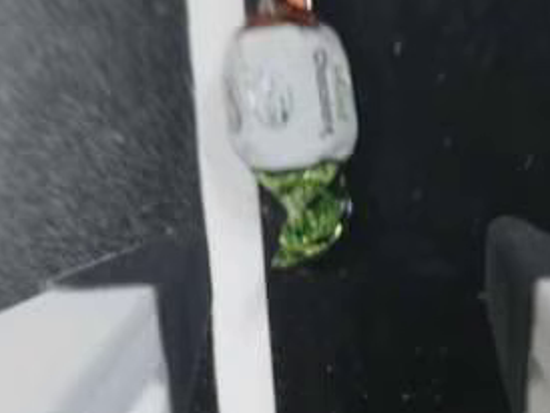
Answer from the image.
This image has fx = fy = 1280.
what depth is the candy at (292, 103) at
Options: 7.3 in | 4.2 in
7.3 in
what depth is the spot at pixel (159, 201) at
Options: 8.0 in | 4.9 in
8.0 in
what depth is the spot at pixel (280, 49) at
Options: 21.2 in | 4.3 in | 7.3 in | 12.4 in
7.3 in
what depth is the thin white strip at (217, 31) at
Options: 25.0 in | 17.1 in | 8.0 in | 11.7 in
8.0 in
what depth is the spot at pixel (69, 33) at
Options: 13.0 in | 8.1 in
8.1 in
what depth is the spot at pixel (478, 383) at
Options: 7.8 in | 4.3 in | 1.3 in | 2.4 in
7.8 in
